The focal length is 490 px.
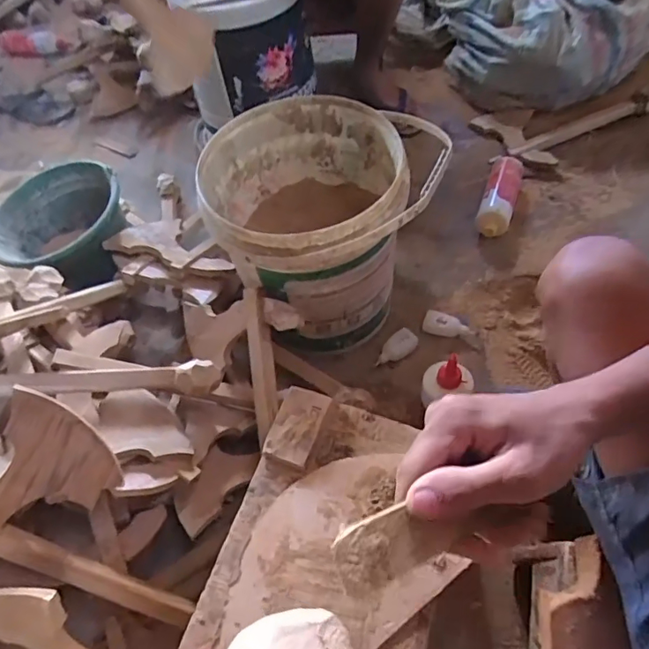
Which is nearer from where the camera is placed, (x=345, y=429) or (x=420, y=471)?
(x=420, y=471)

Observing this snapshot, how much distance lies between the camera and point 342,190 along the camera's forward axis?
2.811ft

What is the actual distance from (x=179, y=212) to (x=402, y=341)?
0.608 meters

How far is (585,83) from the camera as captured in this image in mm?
1125

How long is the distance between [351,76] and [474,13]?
0.308 m

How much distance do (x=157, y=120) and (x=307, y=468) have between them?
1.137 metres

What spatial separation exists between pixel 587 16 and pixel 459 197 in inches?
17.83

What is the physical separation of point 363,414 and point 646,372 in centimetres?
34.9

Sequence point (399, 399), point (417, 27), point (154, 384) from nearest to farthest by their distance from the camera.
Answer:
point (154, 384) → point (399, 399) → point (417, 27)

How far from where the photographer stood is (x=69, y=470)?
1.761ft

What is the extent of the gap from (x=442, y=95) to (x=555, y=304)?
1031mm

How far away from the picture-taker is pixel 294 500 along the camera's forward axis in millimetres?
562

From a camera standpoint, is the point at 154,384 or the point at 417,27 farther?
the point at 417,27

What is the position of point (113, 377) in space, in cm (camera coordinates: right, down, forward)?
(-27.9, 7.1, 65.1)

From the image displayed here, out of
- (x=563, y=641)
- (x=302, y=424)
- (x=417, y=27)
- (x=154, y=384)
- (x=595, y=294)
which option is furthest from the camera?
(x=417, y=27)

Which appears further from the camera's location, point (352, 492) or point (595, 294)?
point (352, 492)

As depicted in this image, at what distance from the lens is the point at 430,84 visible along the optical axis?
1.274 metres

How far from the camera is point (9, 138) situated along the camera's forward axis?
4.213 ft

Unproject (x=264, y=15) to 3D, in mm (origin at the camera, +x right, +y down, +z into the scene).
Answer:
(-110, -571, 909)

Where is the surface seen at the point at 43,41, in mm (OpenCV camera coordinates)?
(-837, -845, 1467)

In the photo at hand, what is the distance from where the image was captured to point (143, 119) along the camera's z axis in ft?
4.378

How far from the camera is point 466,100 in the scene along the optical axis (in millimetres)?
1182

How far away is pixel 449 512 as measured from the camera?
26.8cm
